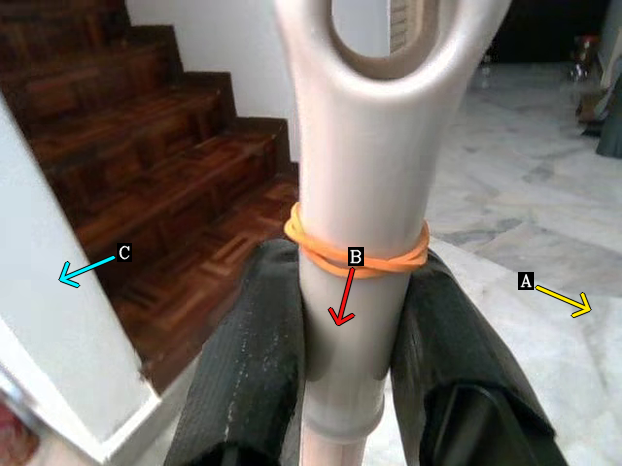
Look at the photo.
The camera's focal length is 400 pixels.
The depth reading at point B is 72 mm.
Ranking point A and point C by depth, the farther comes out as point A.
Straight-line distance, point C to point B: 718 mm.
